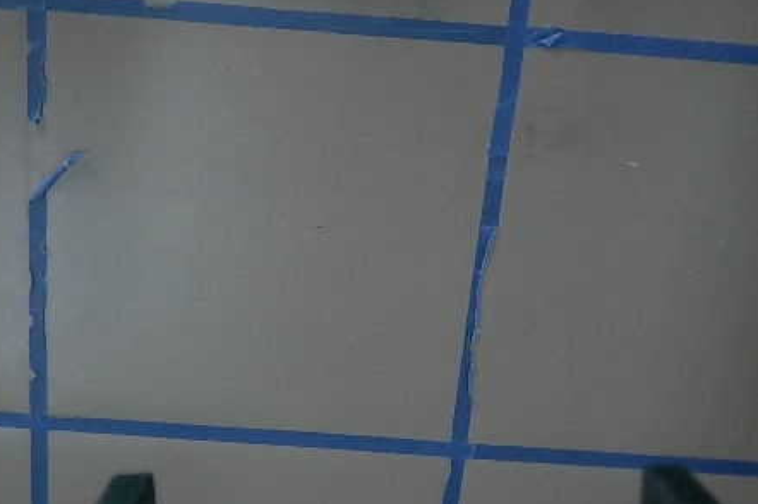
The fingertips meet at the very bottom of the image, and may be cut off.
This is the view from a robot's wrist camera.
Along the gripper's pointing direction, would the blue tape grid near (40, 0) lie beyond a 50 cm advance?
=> no
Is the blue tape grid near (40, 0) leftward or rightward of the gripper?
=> left
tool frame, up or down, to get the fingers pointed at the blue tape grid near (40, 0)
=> up
